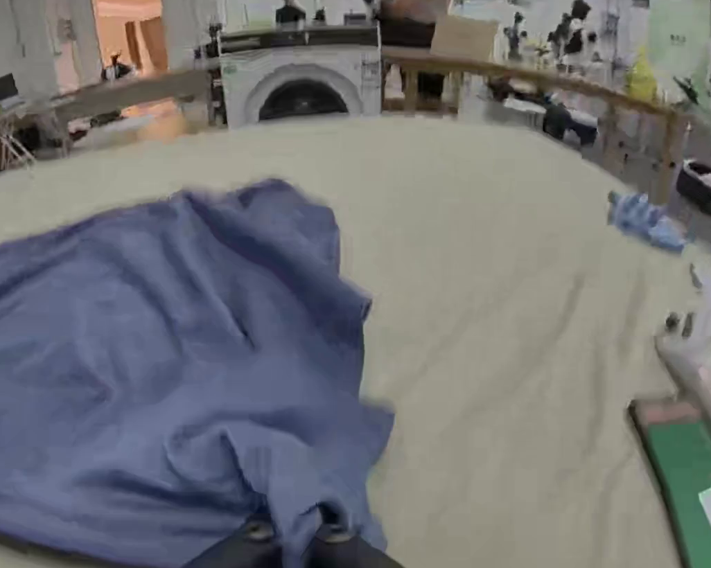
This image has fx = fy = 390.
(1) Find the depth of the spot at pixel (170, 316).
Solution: That's 283 mm.
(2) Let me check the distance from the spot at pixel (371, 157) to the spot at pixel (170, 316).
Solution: I get 508 mm.
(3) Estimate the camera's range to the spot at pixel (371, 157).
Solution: 689 mm.
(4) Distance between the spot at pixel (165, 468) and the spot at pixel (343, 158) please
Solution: It comes to 619 mm.
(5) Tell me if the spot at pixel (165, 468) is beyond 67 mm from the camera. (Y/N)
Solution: Y
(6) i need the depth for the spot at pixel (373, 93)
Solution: The camera is 1398 mm from the spot at pixel (373, 93).
